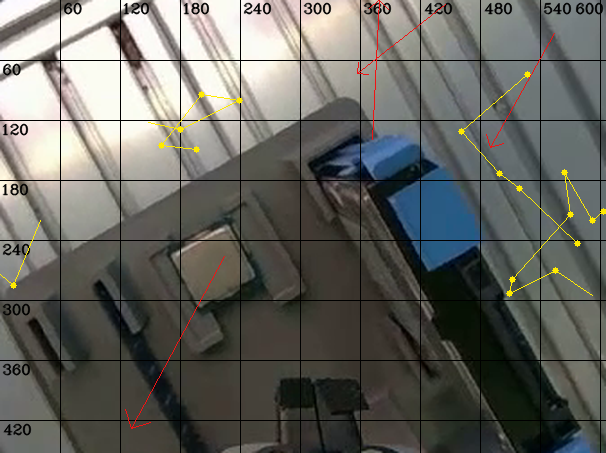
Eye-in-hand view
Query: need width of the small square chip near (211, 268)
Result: approx. 3.3 centimeters
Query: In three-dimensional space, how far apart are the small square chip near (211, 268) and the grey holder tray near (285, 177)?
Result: approx. 5.9 centimeters
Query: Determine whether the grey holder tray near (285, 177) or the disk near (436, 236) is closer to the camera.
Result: the disk
